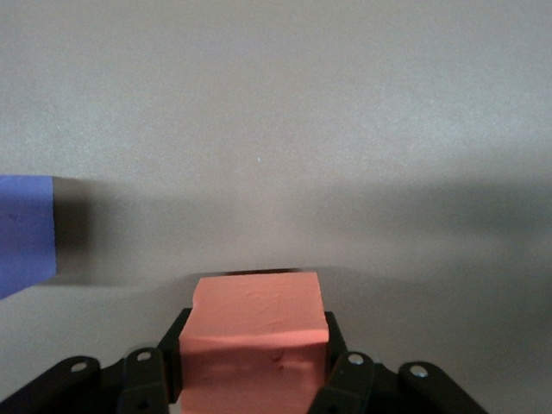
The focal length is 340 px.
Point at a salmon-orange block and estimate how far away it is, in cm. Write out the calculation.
Pixel: (255, 341)
Endpoints: (178, 342), (328, 342)
Span in the image = 328 - 178 = 150 px
Real span ≈ 5.5 cm
Depth = focal length · real span / span in the image = 340 · 5.5 / 150 = 12.5 cm
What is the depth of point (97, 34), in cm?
18.0
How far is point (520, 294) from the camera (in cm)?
20.3
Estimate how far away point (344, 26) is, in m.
0.183
